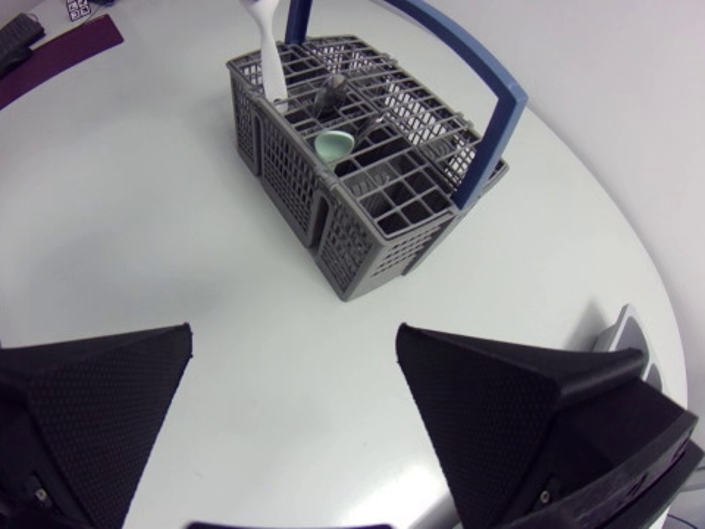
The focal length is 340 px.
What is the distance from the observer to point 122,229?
0.28 meters

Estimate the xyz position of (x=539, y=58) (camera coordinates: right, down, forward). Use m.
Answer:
(0.377, -0.375, 0.472)

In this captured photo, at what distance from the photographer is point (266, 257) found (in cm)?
29.9

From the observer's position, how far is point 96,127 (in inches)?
12.67

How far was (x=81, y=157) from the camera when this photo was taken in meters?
0.30

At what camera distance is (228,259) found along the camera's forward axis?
0.953 feet

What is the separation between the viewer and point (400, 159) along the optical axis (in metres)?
0.23

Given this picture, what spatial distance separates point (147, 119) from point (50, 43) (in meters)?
0.54

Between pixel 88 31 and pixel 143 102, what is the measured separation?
414mm

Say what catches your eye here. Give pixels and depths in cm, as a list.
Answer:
- flat white handle (269, 52): 18.8 cm

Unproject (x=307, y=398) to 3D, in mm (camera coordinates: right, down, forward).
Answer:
(-33, 110, 256)

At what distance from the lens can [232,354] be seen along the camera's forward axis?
0.841 ft

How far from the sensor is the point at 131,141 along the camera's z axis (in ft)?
1.06

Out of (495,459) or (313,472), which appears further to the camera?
(313,472)

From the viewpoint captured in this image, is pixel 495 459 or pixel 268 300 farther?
pixel 268 300

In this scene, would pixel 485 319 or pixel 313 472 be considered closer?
pixel 313 472

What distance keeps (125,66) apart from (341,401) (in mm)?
581

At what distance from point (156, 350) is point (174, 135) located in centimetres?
35.8
